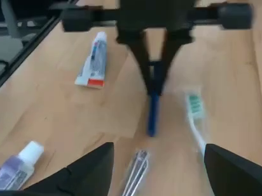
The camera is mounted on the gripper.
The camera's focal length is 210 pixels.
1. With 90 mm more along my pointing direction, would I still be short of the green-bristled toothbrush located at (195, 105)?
Yep
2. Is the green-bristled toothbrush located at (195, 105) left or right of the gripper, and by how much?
Right by 49 mm
